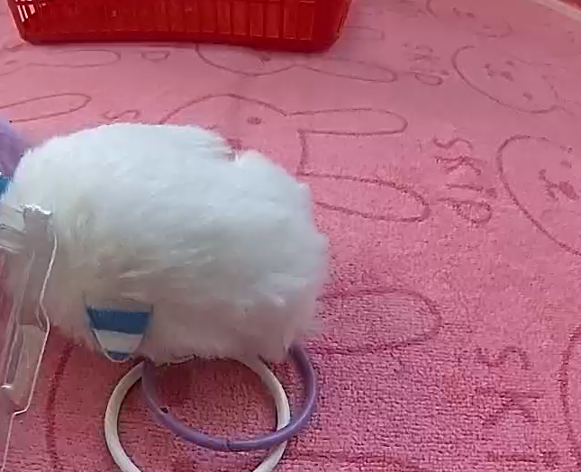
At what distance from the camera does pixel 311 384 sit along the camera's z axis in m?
0.132

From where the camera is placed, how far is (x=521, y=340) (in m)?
0.148

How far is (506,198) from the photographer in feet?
0.647

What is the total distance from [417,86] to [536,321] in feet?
0.459

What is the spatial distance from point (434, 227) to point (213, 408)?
0.316 feet

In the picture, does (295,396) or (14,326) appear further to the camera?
(295,396)

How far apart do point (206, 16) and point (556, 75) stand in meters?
0.200

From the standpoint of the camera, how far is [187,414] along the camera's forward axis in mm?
124

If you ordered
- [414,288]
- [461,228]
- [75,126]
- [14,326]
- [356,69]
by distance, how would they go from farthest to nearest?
[356,69] → [75,126] → [461,228] → [414,288] → [14,326]

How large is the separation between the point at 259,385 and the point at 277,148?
103 millimetres

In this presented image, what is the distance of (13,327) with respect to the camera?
10.9 centimetres

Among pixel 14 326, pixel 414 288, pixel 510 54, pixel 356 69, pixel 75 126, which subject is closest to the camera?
pixel 14 326

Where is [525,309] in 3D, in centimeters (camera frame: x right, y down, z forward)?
(7.2, 2.0, 15.8)

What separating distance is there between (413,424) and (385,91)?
6.56 inches

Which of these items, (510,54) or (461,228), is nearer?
(461,228)

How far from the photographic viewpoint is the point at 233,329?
0.384 feet

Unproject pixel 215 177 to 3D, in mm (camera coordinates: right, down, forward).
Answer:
(-17, -14, 125)

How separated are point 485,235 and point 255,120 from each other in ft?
0.329

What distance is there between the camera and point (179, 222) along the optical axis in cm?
11.1

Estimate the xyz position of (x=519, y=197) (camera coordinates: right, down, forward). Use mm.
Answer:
(87, -17, 199)

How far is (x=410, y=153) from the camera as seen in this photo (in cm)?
21.2

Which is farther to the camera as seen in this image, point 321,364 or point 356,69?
point 356,69

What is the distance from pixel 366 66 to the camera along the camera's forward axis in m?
0.268
